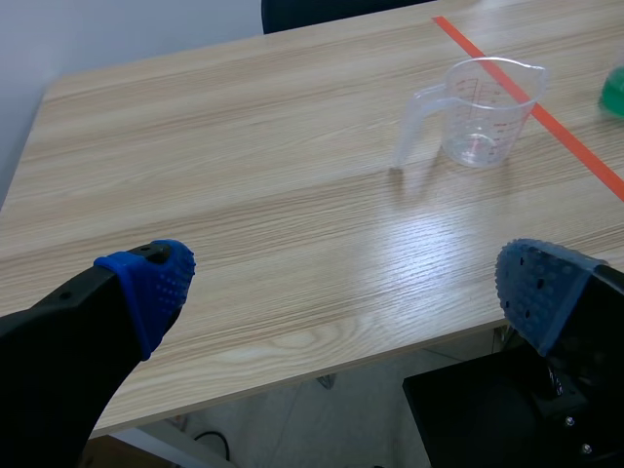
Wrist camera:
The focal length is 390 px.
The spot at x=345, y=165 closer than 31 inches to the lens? yes
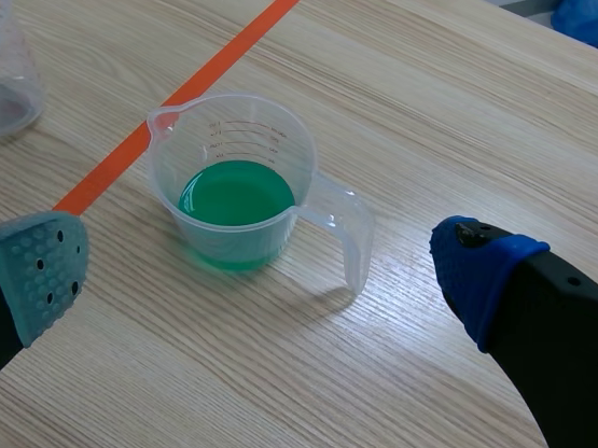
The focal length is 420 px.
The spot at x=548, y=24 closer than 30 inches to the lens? no
